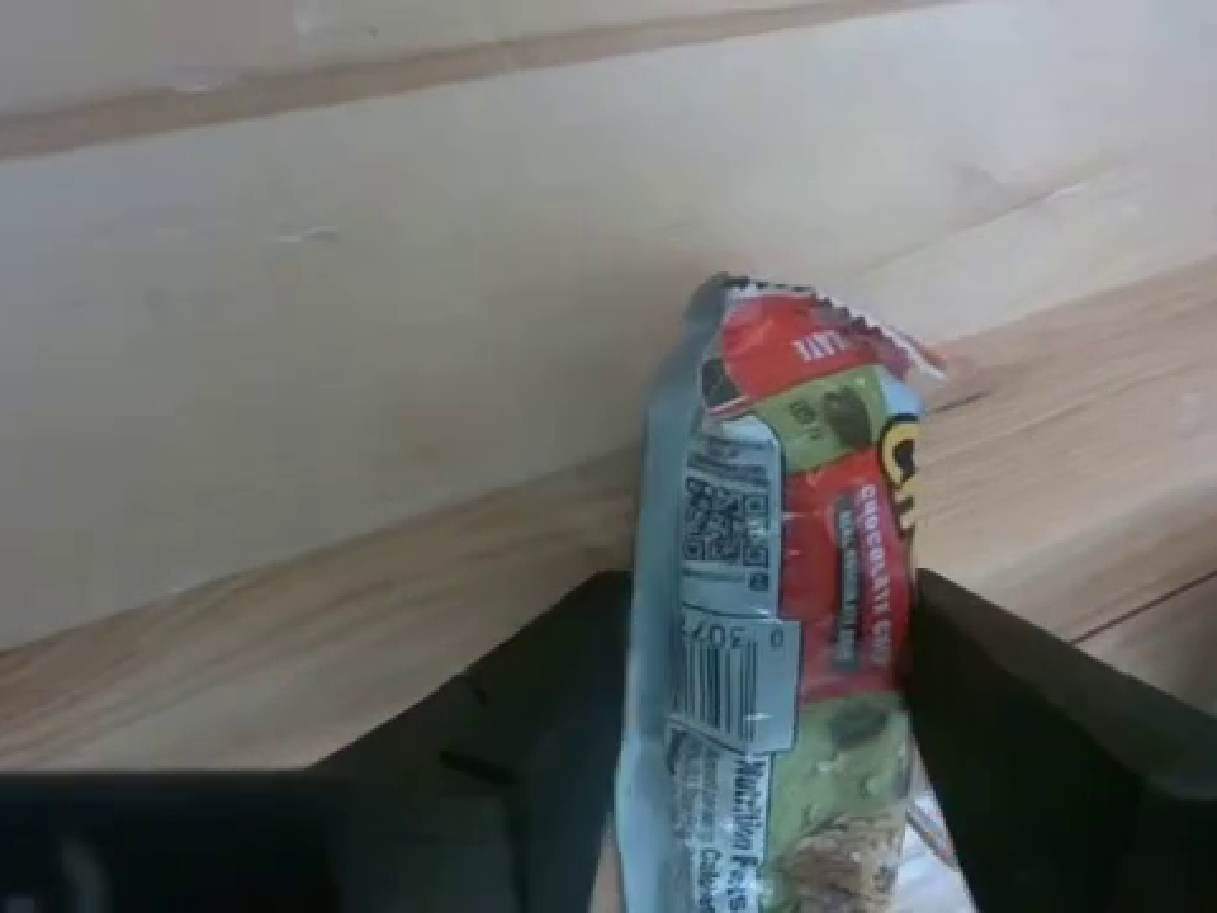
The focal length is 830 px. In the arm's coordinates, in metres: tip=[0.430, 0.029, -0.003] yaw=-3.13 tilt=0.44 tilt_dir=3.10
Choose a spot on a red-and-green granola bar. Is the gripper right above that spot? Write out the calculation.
Red-and-green granola bar: at (789, 559)
Going straight down, the gripper lands at: (764, 600)
Gap right in the picture ≈ -0.009 m, after correcting for the viewing angle (in raw pixels, the point is right of the landing spot)
Gap up in the picture ≈ 0.017 m
Picture right, in the arm's axes = (cos(yaw), sin(yaw)) = (cos(-3.13), sin(-3.13)) = (-1.000, -0.012)
Picture up, in the arm's axes = (-sin(yaw), cos(yaw)) = (0.012, -1.000)
Move = gap right × picture right + gap up × picture up = -0.009 × (-1.000, -0.012) + 0.017 × (0.012, -1.000) = (0.009, -0.017) m
Target = tip + move = (0.430, 0.029) + (0.009, -0.017) = (0.439, 0.012) m
Length of the move = √(0.009² + (-0.017)²) = 0.019 m
Lined up (within 0.02 m)? 0.019 < 0.02, so yes
